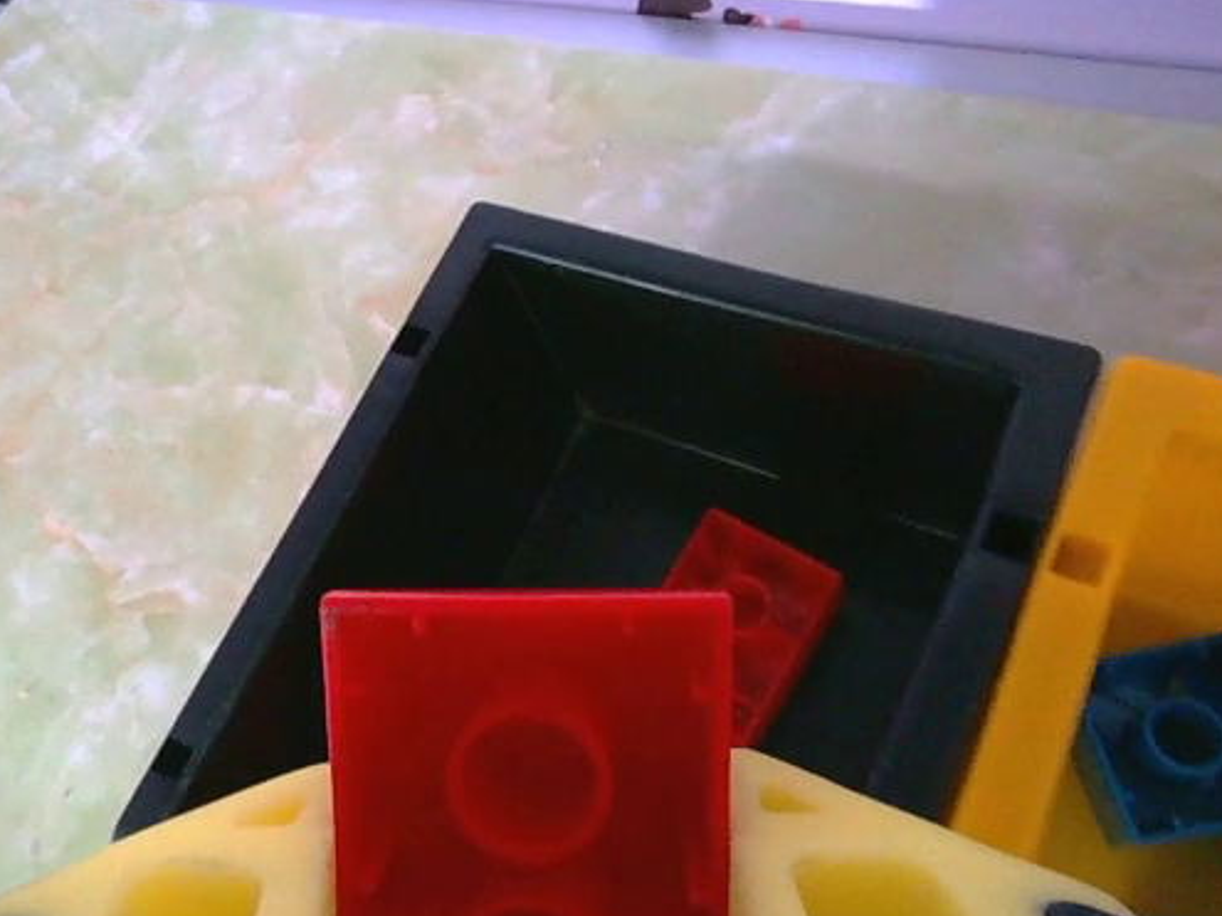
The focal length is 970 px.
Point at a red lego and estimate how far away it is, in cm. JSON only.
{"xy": [529, 744], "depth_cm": 6.7}
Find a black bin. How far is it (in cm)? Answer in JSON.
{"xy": [583, 391], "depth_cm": 24.5}
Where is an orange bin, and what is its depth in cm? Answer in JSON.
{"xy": [1171, 546], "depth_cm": 16.4}
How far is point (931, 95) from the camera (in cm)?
27.0
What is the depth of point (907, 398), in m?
0.170
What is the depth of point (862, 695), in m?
0.208
